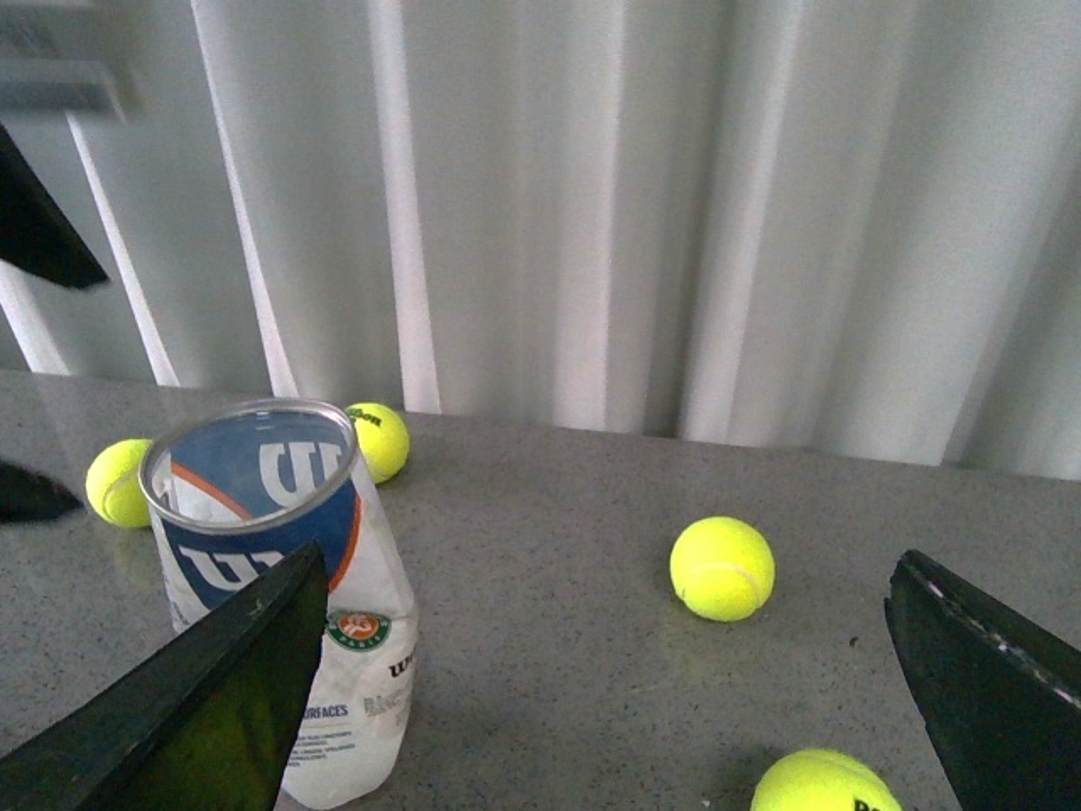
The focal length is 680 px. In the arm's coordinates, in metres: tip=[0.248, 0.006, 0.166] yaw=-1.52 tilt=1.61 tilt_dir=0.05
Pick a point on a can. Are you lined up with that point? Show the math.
Can: at (362, 700)
Spot straight below the gripper: below the picture
Error right in the picture ~ -0.083 m
Error up in the picture ~ 0.105 m
Picture right, in the arm's axes = (cos(yaw), sin(yaw)) = (cos(-1.52), sin(-1.52)) = (0.051, -0.999)
Picture up, in the arm's axes = (-sin(yaw), cos(yaw)) = (0.999, 0.051)
Move = error right * picture right + error up * picture up = -0.083 * (0.051, -0.999) + 0.105 * (0.999, 0.051) = (0.101, 0.088) m
Goal = tip + move = (0.248, 0.006) + (0.101, 0.088) = (0.349, 0.094) m
Length of the move = sqrt(0.101**2 + 0.088**2) = 0.134 m
Lined up (within 0.02 m)? 0.134 >= 0.02, so no
